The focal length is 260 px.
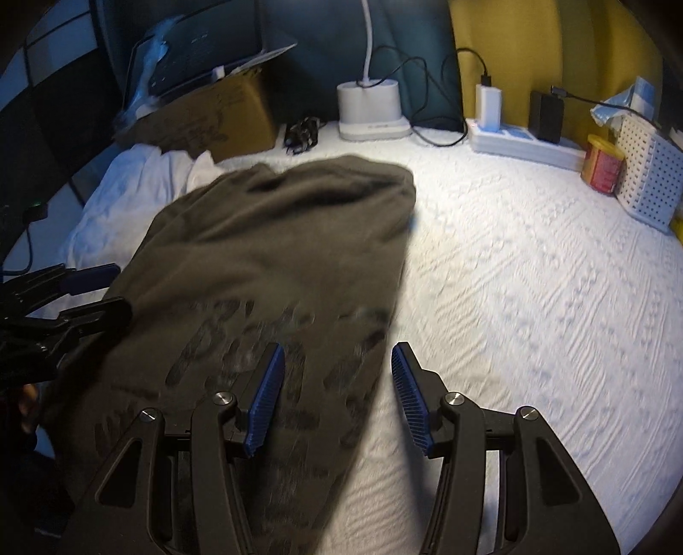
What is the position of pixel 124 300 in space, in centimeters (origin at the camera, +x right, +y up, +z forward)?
(-13.3, -1.4, 12.3)

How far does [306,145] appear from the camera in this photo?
12.45 inches

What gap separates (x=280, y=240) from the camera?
0.607 ft

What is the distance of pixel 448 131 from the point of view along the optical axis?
32.2cm

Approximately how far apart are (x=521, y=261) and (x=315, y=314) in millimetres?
144

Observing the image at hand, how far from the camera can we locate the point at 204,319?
14.2 centimetres

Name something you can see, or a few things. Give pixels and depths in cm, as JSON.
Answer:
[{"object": "white textured tabletop", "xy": [534, 278], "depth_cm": 14.1}]

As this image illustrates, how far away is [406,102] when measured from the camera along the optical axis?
0.328 metres

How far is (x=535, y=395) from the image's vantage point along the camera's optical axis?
0.096 meters

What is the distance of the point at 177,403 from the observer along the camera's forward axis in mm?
107

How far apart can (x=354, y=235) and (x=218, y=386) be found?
123 millimetres

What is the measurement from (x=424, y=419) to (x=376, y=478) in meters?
0.049

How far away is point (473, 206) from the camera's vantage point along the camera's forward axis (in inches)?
7.80

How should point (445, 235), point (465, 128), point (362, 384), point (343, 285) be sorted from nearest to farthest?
1. point (362, 384)
2. point (343, 285)
3. point (445, 235)
4. point (465, 128)

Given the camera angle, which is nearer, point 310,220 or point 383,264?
point 383,264

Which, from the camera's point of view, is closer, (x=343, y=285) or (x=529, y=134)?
(x=343, y=285)

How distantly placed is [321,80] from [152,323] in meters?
0.411

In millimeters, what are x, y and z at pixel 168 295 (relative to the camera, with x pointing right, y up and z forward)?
(-115, -12, 151)
